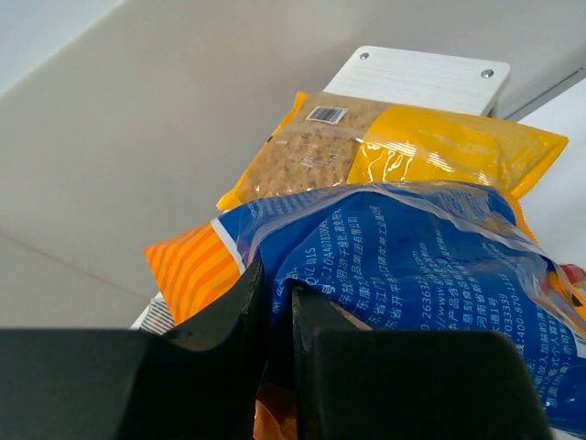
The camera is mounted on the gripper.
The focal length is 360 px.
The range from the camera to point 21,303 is 18.9 in.
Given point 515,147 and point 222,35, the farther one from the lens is point 222,35.
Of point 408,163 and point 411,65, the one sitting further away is point 411,65.
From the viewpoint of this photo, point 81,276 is 22.1 in away.
